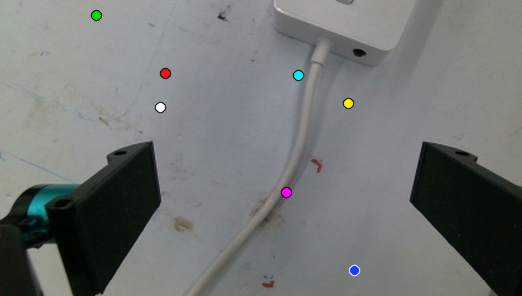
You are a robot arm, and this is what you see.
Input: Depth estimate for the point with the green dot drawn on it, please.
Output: 22.0 cm
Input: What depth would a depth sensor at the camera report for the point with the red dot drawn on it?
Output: 21.3 cm
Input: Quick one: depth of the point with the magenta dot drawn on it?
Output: 20.2 cm
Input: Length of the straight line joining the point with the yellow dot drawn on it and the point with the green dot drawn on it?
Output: 21.6 cm
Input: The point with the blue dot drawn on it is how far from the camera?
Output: 19.6 cm
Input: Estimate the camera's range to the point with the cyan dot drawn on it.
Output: 20.3 cm
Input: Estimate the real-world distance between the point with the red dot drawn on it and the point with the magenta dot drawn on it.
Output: 13.4 cm
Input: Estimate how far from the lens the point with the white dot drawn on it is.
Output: 21.3 cm
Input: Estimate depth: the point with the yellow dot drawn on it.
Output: 19.9 cm
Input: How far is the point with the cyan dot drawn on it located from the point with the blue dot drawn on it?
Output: 15.1 cm
